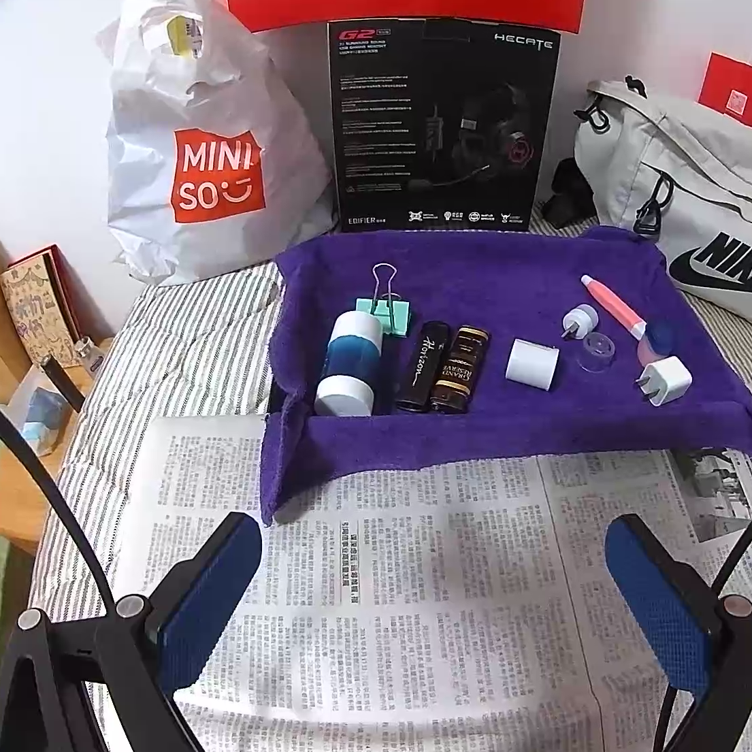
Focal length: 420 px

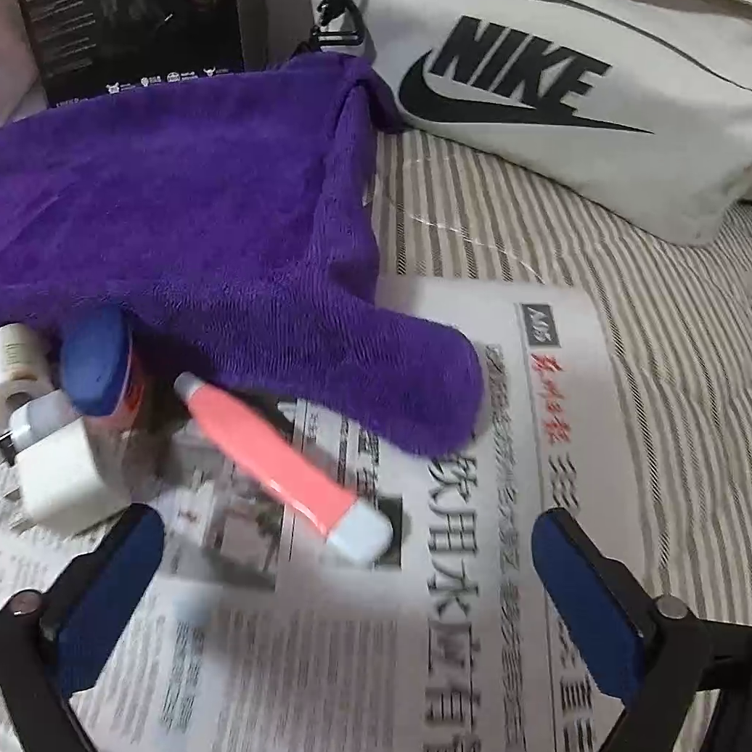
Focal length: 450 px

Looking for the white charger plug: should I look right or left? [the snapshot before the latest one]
right
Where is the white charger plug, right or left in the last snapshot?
left
